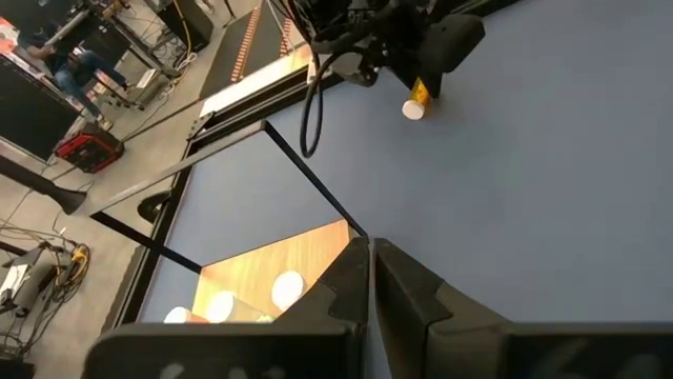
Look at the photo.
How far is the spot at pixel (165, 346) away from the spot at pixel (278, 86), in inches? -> Estimated: 25.4 in.
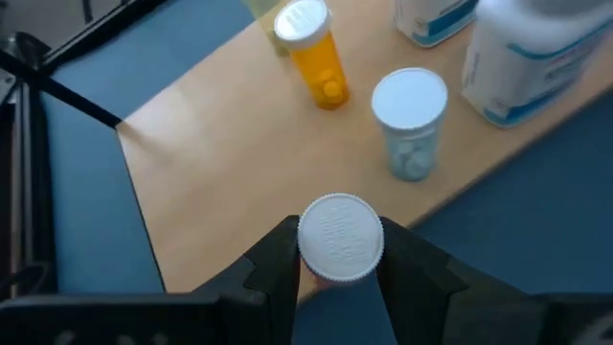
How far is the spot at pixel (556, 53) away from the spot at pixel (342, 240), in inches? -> Estimated: 3.9 in.
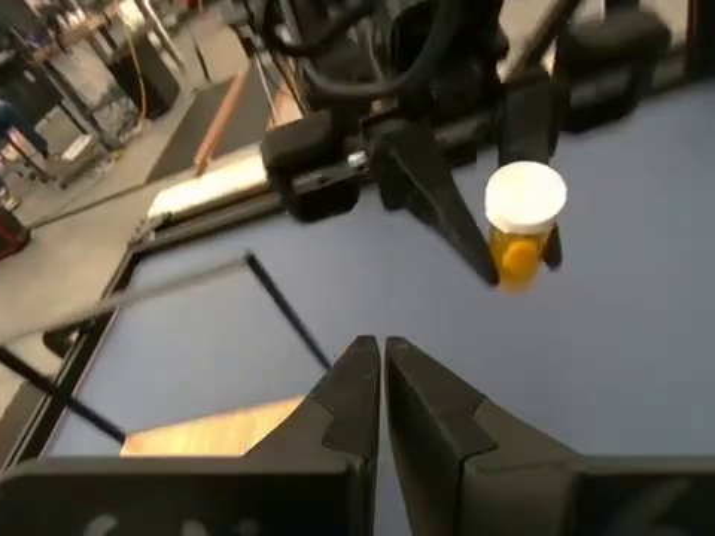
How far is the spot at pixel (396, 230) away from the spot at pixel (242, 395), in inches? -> Estimated: 8.9 in.
